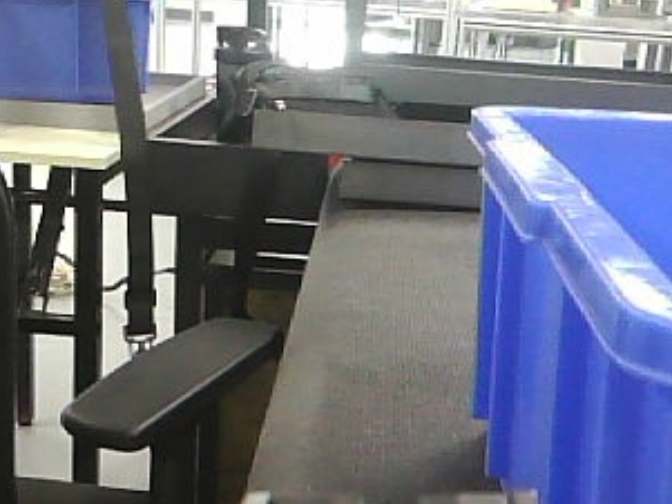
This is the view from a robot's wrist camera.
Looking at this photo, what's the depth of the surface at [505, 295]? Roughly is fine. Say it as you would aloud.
four hundred sixty-five millimetres

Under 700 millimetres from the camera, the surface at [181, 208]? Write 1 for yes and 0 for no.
0

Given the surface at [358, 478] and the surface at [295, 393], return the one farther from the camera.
the surface at [295, 393]

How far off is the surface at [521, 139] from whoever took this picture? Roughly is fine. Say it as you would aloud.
four hundred eighty-four millimetres

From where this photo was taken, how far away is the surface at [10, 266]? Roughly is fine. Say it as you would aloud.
seven hundred sixty millimetres

